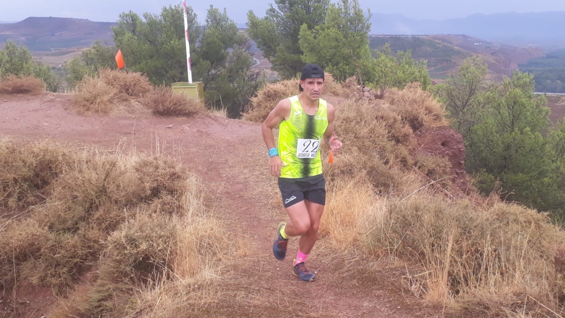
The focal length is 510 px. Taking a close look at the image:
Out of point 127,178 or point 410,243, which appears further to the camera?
point 127,178

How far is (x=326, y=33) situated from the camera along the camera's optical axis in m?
20.6

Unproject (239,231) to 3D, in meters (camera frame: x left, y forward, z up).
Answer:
(0.46, 5.62, -0.79)

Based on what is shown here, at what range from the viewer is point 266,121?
4240 mm

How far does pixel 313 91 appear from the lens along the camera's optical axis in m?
4.00

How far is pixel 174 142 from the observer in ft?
31.3

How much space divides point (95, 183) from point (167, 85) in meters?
16.7

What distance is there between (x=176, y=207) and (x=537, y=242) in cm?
392

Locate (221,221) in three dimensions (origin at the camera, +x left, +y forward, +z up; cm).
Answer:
(70, 602, -73)

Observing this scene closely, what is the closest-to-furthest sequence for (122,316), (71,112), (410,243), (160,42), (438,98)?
(122,316)
(410,243)
(71,112)
(438,98)
(160,42)

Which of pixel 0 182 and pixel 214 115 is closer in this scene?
pixel 0 182

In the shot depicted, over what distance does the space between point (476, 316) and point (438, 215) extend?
1.47 meters

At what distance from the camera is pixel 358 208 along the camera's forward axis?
579 cm

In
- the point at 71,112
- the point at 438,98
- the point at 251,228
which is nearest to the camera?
the point at 251,228

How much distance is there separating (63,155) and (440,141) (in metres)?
7.78

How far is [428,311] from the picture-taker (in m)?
3.71

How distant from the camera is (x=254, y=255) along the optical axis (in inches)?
198

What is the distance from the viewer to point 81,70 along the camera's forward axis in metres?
24.8

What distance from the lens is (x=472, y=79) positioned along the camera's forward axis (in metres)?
22.4

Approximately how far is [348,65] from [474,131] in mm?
5607

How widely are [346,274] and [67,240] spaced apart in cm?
282

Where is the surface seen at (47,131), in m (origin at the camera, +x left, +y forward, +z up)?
(4.02, 9.13, 0.47)

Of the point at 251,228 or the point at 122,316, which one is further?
the point at 251,228
